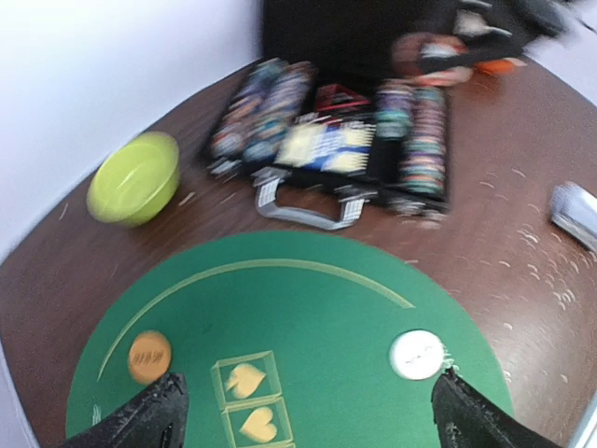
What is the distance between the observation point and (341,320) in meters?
0.291

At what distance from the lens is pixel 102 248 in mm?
337

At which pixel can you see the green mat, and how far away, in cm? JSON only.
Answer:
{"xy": [308, 300], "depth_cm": 30.1}

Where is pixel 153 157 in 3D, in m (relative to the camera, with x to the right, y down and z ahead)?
(-0.199, -0.098, 0.365)

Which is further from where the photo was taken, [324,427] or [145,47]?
[145,47]

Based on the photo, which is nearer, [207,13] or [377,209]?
[377,209]

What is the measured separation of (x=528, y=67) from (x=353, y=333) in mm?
660

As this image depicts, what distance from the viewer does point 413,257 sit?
319 mm

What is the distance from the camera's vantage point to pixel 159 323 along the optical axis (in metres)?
0.293

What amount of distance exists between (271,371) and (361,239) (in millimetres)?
162

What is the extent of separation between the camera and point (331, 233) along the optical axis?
33.4 cm

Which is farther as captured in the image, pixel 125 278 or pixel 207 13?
pixel 207 13

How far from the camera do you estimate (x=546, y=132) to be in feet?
1.329

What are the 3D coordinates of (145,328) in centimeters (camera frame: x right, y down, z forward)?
(-17.0, 10.0, 29.1)

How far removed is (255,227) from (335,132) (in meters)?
0.149

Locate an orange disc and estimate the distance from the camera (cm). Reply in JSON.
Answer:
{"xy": [147, 356], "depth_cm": 27.6}

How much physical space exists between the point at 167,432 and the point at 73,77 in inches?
17.42

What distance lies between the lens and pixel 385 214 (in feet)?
1.126

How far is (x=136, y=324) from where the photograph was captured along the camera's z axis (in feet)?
0.960
